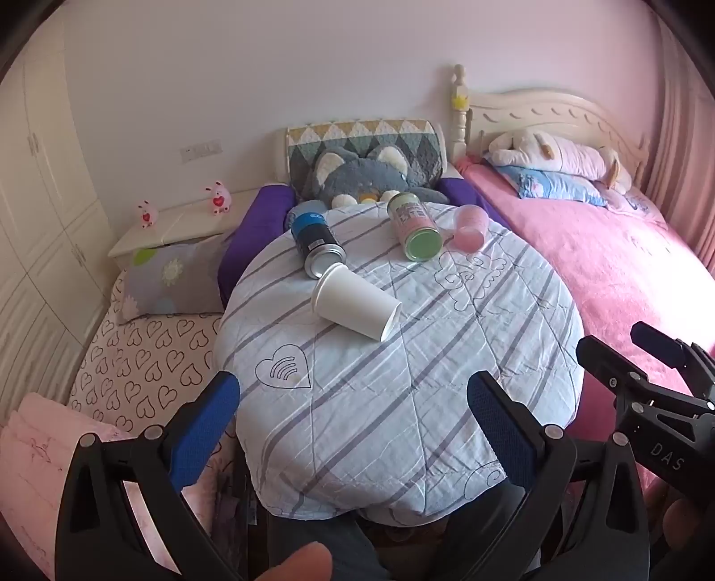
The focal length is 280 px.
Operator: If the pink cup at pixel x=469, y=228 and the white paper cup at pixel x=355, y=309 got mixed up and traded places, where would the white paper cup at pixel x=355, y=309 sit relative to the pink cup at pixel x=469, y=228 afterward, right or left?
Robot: right
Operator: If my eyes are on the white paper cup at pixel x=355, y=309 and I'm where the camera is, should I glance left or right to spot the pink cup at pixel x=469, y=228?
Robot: right
